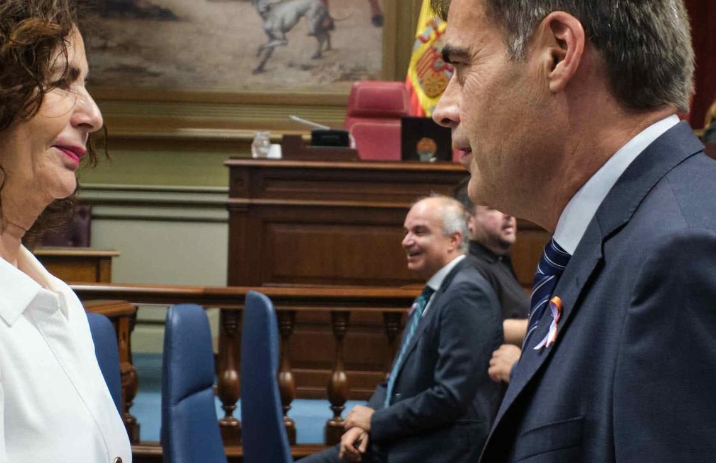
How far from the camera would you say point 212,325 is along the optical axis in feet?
30.1

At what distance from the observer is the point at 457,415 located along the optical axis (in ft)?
12.1

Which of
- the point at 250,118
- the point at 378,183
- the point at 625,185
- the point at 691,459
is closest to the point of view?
the point at 691,459

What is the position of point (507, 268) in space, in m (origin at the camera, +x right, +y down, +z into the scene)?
(0.58, 0.15, 4.66)

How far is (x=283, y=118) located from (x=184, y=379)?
22.9ft

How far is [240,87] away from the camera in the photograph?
9406 millimetres

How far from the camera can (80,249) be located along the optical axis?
7224 millimetres

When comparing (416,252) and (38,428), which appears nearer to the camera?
(38,428)

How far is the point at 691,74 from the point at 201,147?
27.6ft

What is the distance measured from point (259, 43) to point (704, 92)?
418cm

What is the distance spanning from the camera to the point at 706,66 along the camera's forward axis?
427 inches

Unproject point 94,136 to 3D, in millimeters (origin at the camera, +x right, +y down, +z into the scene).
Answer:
(-361, -131, 1591)

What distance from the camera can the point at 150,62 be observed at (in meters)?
9.40

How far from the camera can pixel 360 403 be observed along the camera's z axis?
6396 mm

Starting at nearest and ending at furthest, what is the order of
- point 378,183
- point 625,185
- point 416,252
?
point 625,185 → point 416,252 → point 378,183

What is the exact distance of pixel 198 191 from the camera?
9220 millimetres

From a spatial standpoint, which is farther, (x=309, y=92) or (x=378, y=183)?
(x=309, y=92)

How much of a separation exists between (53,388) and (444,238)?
9.86 ft

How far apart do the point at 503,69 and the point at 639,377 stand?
0.35 metres

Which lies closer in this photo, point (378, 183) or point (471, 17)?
point (471, 17)

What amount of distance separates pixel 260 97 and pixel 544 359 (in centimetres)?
856

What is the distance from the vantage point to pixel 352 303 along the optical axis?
14.8ft

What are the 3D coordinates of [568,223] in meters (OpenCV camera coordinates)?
(0.19, -0.01, 1.07)
